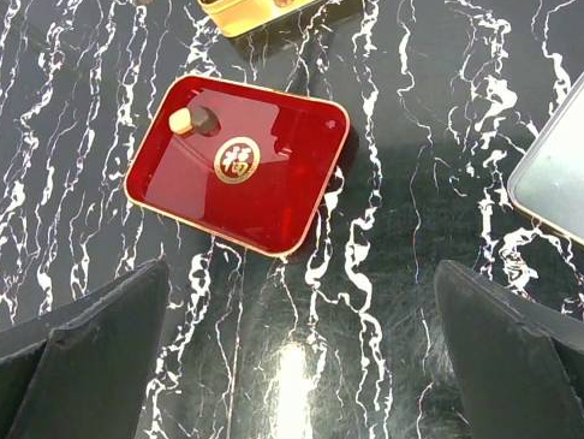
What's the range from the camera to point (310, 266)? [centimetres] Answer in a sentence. The camera is 45.7 cm from point (310, 266).
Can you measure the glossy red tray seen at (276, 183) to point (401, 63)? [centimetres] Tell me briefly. Just about 18.1 cm.
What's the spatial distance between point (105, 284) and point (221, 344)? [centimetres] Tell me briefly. ~16.9 cm
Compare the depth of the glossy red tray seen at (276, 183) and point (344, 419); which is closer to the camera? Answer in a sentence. Pretty sure it's point (344, 419).
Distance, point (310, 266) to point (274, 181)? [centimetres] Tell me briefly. 10.1 cm
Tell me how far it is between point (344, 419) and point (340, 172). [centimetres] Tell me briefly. Roughly 22.9 cm.
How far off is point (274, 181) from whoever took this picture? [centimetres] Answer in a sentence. That's 49.5 cm.
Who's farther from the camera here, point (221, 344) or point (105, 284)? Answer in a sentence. My answer is point (105, 284).
